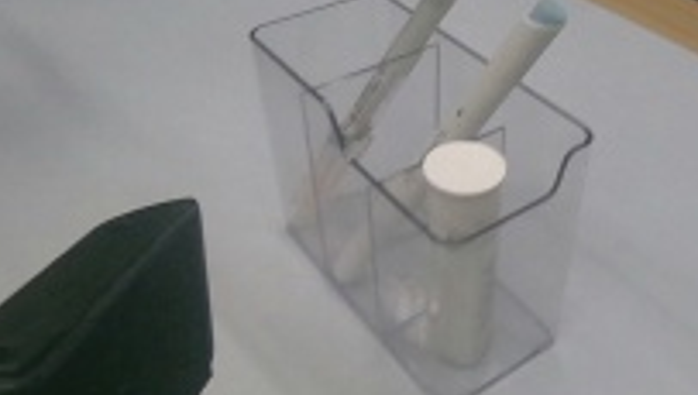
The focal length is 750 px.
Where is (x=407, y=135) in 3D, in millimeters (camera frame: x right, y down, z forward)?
(25, -26, 314)

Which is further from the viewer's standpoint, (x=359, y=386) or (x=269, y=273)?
(x=269, y=273)

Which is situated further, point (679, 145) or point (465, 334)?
point (679, 145)

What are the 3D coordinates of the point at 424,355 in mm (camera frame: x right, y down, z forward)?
(28, 57, 267)

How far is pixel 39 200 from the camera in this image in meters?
0.380

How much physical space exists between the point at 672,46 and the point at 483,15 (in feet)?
0.414

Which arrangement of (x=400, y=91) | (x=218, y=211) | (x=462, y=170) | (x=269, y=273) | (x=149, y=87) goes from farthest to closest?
(x=149, y=87) → (x=218, y=211) → (x=269, y=273) → (x=400, y=91) → (x=462, y=170)

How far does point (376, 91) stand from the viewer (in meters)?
0.284

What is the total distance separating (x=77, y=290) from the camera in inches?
2.88

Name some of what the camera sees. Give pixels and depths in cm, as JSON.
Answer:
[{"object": "organiser", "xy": [300, 36], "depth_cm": 29.9}, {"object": "white cylinder", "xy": [462, 176], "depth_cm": 23.3}, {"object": "silver pen", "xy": [410, 53], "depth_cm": 28.0}]

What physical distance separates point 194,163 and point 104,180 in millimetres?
43

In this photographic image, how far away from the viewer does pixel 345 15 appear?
304 millimetres

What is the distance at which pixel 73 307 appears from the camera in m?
0.070

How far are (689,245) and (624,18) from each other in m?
0.216

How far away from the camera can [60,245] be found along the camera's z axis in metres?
0.356

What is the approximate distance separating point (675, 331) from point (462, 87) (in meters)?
0.132

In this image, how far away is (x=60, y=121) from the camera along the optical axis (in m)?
0.430

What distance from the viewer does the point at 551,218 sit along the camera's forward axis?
0.236 metres
